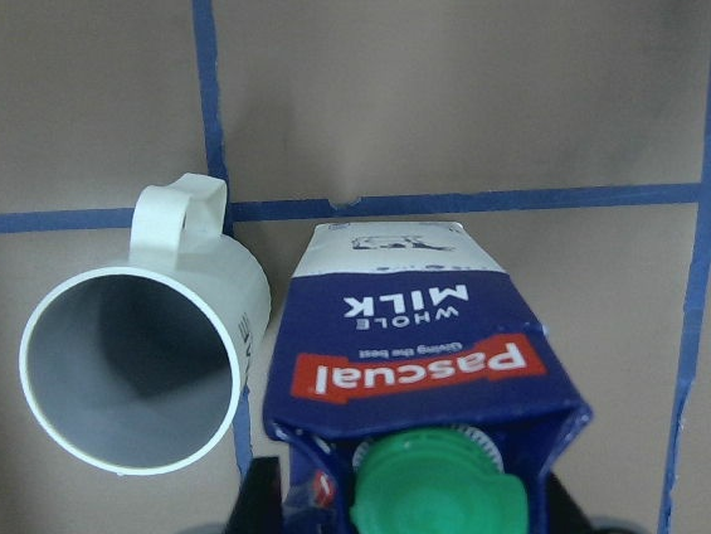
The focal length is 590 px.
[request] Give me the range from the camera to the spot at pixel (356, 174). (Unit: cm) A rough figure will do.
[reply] 29 cm
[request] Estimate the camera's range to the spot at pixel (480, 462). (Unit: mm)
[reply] 121 mm
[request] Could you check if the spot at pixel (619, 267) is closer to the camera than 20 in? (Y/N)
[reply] Y
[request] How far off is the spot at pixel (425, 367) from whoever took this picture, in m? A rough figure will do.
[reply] 0.14 m
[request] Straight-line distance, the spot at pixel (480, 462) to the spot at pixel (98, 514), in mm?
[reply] 304 mm
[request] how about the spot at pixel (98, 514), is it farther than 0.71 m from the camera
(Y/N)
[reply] N
